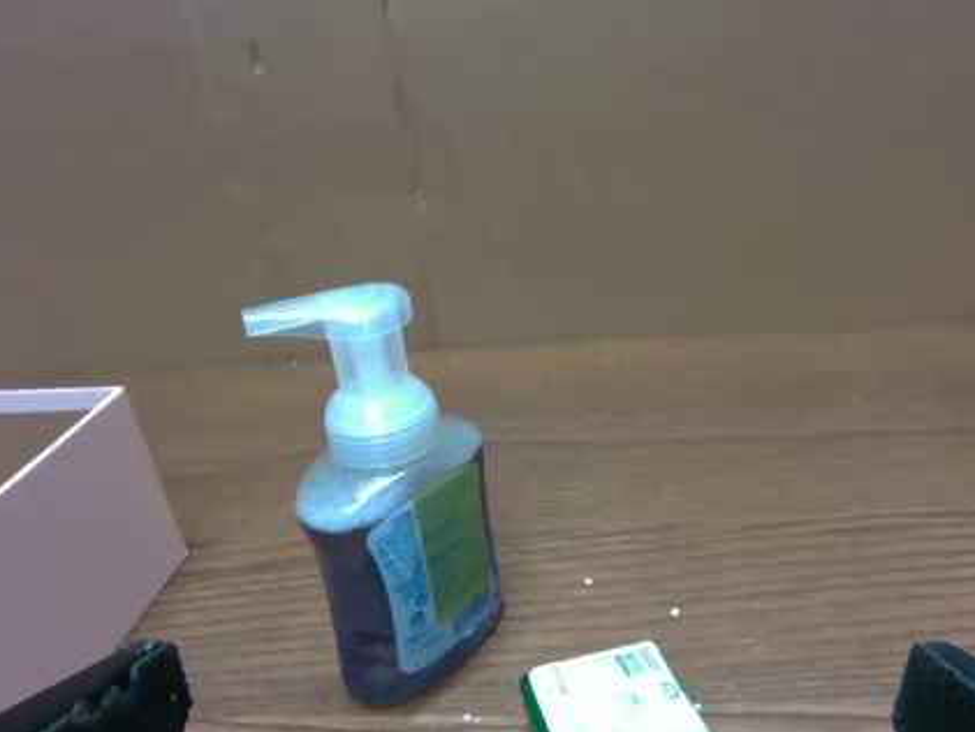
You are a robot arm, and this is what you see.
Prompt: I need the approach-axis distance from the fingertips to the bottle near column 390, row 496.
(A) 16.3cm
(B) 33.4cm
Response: (A)

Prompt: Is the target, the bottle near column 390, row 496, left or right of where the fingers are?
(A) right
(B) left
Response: (B)

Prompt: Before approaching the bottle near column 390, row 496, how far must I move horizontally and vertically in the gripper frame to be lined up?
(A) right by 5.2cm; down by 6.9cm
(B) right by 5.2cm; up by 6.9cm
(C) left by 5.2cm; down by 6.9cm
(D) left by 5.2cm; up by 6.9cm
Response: (C)

